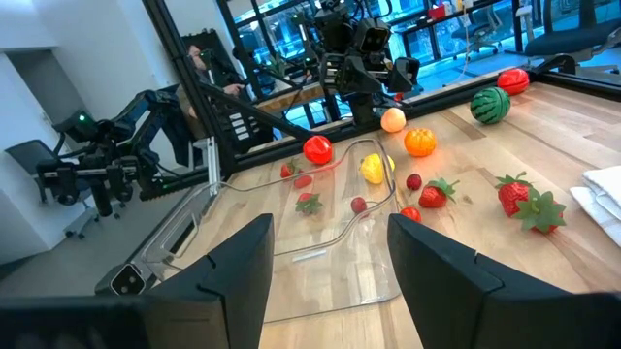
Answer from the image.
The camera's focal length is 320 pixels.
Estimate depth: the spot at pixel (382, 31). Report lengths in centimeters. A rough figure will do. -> approximately 53 cm
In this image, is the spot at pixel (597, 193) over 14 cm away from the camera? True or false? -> true
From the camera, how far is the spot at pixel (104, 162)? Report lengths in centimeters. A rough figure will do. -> approximately 67 cm
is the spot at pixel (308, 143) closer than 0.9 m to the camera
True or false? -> true
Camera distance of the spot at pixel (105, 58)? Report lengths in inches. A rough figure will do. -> approximately 134 in
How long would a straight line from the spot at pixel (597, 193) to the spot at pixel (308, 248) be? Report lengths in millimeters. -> approximately 307 mm
